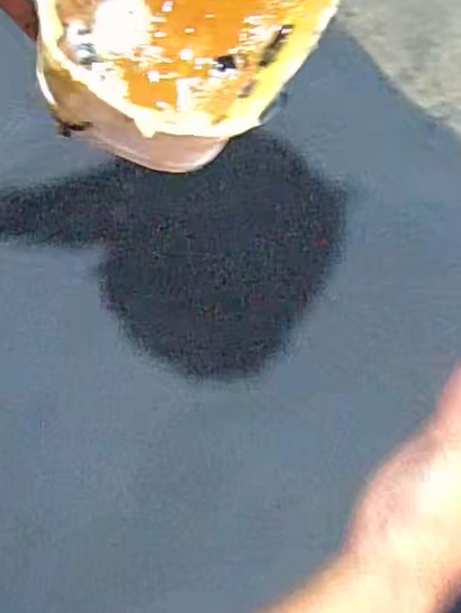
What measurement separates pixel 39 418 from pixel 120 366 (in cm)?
7.6

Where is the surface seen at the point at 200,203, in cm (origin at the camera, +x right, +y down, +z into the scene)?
(-2.7, -9.1, 59.2)

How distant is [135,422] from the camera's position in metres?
0.542

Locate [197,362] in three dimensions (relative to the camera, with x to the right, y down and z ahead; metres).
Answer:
(-0.028, 0.045, 0.562)

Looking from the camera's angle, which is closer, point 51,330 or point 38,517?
point 38,517

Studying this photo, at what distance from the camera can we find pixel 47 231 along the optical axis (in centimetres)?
57.8

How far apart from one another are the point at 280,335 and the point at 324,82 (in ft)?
0.800

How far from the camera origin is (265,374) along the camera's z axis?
21.94 inches

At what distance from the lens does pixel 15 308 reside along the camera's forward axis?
1.831 feet

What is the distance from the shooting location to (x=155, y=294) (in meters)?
0.577

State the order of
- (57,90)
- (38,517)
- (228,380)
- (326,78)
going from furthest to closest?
(326,78) → (228,380) → (38,517) → (57,90)

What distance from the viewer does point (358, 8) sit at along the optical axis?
68.8cm

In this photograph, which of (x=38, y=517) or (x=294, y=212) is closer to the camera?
(x=38, y=517)

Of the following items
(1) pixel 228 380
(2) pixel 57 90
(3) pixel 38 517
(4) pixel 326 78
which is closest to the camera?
(2) pixel 57 90

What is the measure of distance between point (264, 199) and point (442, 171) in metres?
0.172

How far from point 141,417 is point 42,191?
0.706 feet

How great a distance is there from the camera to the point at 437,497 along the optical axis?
1.128 ft

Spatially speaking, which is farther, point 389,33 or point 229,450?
point 389,33

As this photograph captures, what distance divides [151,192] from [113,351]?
0.469ft

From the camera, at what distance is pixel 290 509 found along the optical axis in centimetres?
51.2

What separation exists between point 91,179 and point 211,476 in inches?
10.63

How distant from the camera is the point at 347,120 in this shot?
24.62 inches

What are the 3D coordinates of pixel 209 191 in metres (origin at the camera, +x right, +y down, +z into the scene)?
(-0.019, -0.102, 0.592)
